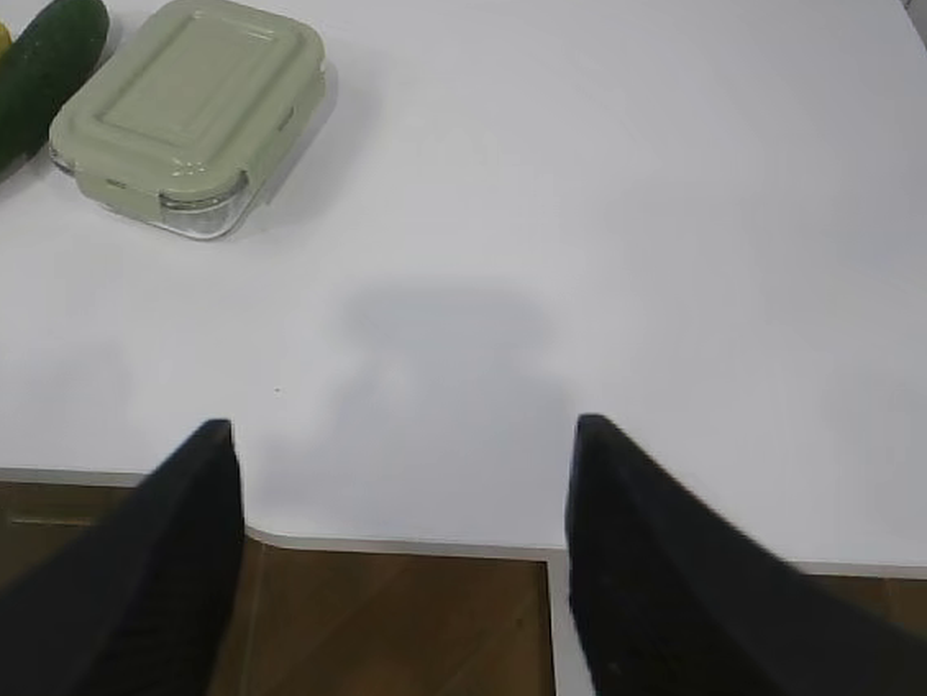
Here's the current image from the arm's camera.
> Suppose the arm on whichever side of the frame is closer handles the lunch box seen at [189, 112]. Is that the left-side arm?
Yes
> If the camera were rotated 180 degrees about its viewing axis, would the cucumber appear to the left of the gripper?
No
